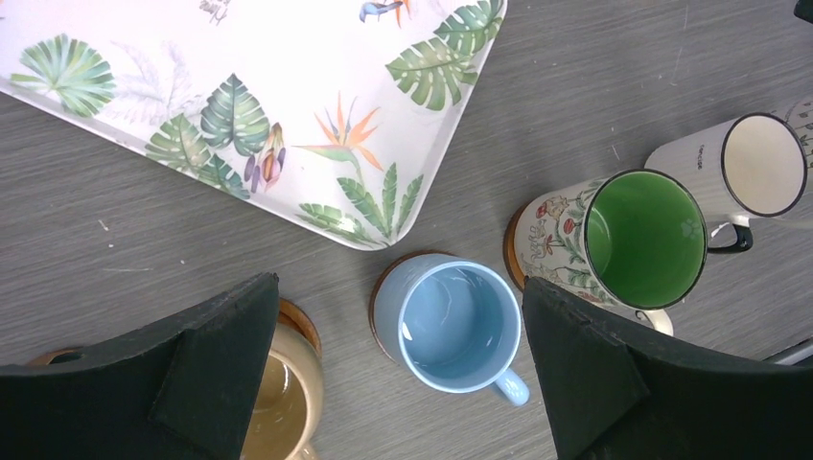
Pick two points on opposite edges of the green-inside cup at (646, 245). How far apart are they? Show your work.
Real span ≈ 10.0 cm
Endpoints: (646, 170), (646, 309)
Span in the image = 309 - 170 = 139 px
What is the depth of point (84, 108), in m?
0.33
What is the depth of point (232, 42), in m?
0.35
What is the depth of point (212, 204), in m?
0.35
